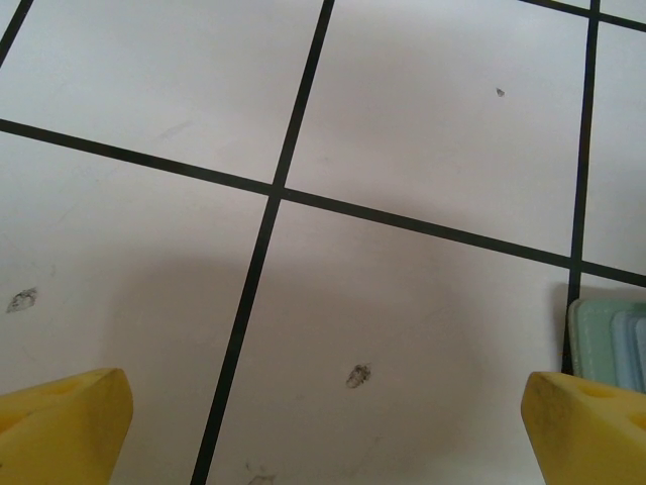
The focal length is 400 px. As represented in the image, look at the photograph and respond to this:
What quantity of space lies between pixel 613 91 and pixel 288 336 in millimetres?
146

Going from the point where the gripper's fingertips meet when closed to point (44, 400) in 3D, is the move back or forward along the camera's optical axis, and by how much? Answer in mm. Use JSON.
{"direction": "back", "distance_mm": 20}

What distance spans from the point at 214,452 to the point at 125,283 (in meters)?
0.054

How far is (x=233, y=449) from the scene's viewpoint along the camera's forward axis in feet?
0.359

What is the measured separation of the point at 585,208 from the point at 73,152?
16.9cm

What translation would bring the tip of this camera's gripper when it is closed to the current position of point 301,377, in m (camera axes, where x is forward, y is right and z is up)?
(0.021, -0.007, -0.004)

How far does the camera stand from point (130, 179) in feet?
0.409

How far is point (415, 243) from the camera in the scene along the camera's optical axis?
0.126 metres

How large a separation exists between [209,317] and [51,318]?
4.5 cm

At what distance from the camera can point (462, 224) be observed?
12.9 centimetres

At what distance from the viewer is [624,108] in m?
0.143

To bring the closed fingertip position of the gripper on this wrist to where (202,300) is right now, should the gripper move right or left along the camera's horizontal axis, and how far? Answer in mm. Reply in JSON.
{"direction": "left", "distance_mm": 36}

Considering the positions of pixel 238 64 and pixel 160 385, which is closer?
pixel 160 385

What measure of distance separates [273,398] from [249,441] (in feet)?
0.042

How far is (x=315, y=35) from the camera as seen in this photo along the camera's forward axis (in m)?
0.141

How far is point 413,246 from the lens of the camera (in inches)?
4.96

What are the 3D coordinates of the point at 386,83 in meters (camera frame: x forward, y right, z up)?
(0.139, 0.023, 0.056)

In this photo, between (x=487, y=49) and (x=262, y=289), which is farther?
(x=487, y=49)

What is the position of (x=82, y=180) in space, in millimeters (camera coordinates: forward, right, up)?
(123, -74, 20)

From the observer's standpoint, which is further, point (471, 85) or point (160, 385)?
point (471, 85)

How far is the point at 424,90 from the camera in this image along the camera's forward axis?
139 millimetres

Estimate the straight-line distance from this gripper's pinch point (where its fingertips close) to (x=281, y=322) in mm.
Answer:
30

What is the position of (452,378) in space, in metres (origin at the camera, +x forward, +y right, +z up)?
(0.118, 0.039, -0.040)

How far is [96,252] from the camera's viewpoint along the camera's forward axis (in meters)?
0.119

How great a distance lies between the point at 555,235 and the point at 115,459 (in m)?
0.139
